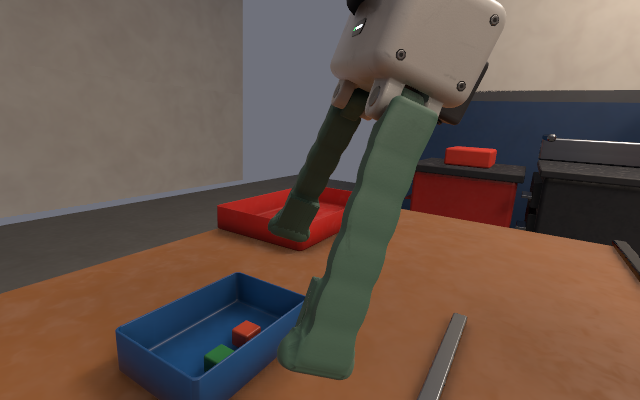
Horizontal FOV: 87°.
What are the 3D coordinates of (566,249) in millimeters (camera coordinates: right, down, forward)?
(604, 121, 827)

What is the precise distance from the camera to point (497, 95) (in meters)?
3.95

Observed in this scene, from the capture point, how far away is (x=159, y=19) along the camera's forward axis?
4572mm

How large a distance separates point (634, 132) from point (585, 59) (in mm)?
883

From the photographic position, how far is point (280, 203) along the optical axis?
1.06m

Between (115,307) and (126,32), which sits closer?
(115,307)

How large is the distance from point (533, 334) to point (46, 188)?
186.38 inches

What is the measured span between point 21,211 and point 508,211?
186.26 inches

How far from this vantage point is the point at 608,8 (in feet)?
10.94

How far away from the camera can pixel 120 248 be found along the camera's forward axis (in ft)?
9.40

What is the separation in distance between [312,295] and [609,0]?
471.9 centimetres

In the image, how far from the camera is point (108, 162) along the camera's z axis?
430.3 cm

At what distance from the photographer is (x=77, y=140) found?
3.97m

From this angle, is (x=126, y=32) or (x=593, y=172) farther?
(x=126, y=32)

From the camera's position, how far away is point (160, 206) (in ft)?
13.93

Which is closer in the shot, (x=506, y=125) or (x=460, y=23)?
(x=460, y=23)

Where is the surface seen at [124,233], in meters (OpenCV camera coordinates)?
(-1.870, 0.320, 3.227)

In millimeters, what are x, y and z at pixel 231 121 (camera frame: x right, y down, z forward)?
(-1562, -1385, 5952)

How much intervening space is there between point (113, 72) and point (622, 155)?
5.36 meters

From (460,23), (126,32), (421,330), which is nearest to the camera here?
(460,23)

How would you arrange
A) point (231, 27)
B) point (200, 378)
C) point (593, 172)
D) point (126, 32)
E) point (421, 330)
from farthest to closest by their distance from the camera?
point (231, 27) → point (126, 32) → point (593, 172) → point (421, 330) → point (200, 378)

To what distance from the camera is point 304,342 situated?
138 millimetres

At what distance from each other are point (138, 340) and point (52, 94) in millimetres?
4490
